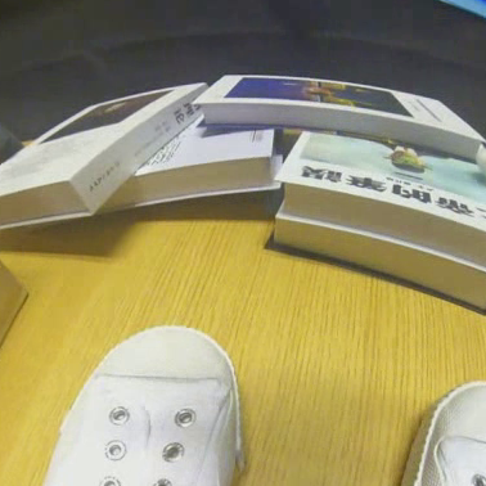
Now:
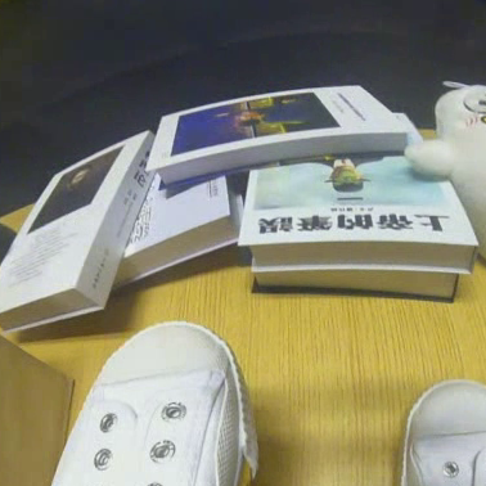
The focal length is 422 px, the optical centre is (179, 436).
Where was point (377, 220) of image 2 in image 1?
[436, 199]
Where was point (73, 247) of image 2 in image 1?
[82, 152]
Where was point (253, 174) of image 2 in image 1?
[306, 134]
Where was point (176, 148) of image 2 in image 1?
[231, 94]
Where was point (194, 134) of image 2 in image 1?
[255, 90]
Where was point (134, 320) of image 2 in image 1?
[122, 246]
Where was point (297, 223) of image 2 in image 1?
[346, 178]
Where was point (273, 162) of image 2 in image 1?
[330, 130]
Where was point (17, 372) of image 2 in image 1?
out of view
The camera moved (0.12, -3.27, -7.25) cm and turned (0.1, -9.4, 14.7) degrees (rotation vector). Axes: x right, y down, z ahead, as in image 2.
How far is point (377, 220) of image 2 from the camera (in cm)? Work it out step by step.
Same point in image 1: (436, 199)
Lens distortion: too large to triangulate
Depth by eye ≈ 23.1 cm
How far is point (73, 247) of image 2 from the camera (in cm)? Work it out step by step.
Same point in image 1: (82, 152)
Lens distortion: too large to triangulate
Depth by eye ≈ 32.9 cm
